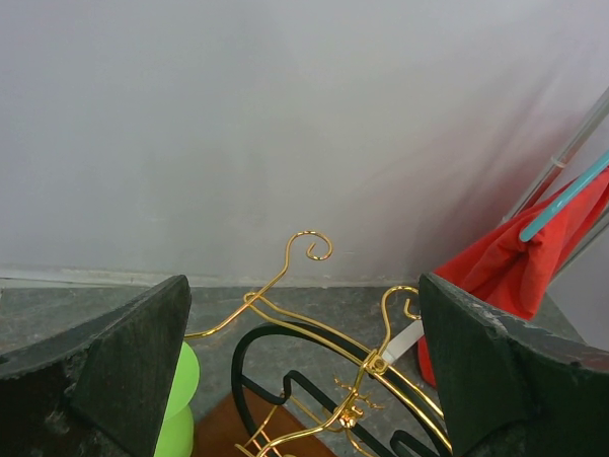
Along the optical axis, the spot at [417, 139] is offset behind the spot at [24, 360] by 500 mm.
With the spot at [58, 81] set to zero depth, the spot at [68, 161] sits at 67 mm.
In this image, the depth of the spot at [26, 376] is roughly 63 mm.
